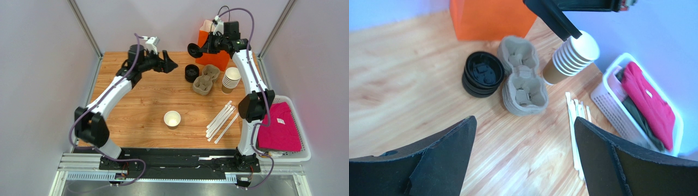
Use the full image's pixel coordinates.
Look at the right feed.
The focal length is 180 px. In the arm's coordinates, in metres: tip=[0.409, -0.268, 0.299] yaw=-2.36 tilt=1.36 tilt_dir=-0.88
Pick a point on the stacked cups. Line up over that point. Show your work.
Stacked cups: pixel (572, 57)
Where the gripper would land: (470, 162)
Gap right in the image ≈ 0.189 m
Gap up in the image ≈ 0.247 m
Image right, in the arm's axes = (cos(yaw), sin(yaw)) = (cos(-2.36), sin(-2.36)) = (-0.710, -0.704)
Image up, in the arm's axes = (-sin(yaw), cos(yaw)) = (0.704, -0.710)
Move = gap right * image right + gap up * image up = 0.189 * (-0.710, -0.704) + 0.247 * (0.704, -0.710) = (0.040, -0.308) m
Target = tip + move = (0.409, -0.268) + (0.040, -0.308) = (0.449, -0.576) m
Length of the move = sqrt(0.040^2 + (-0.308)^2) = 0.311 m
Lined up to begin with (within 0.02 m)? 0.311 >= 0.02, so no
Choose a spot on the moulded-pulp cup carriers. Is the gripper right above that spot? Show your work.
Moulded-pulp cup carriers: pixel (523, 75)
Where the gripper would land: (470, 162)
Gap right in the image ≈ 0.087 m
Gap up in the image ≈ 0.205 m
Image right, in the arm's axes = (cos(yaw), sin(yaw)) = (cos(-2.36), sin(-2.36)) = (-0.710, -0.704)
Image up, in the arm's axes = (-sin(yaw), cos(yaw)) = (0.704, -0.710)
Move = gap right * image right + gap up * image up = 0.087 * (-0.710, -0.704) + 0.205 * (0.704, -0.710) = (0.083, -0.207) m
Target = tip + move = (0.409, -0.268) + (0.083, -0.207) = (0.492, -0.475) m
Length of the move = sqrt(0.083^2 + (-0.207)^2) = 0.223 m
Lined up (within 0.02 m)? 0.223 >= 0.02, so no
